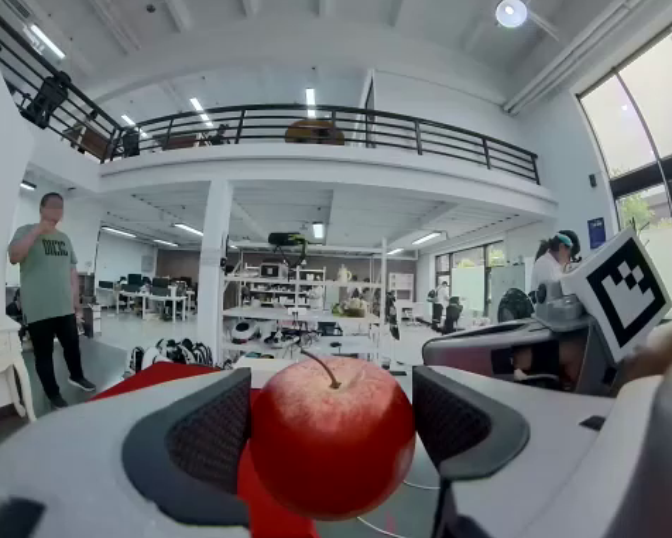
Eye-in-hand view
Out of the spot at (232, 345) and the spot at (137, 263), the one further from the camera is the spot at (137, 263).
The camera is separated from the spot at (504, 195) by 2.66 m.
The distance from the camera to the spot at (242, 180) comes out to 2.39 m.
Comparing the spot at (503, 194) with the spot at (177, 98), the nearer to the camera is the spot at (503, 194).
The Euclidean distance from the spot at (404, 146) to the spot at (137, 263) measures 7.96 m.
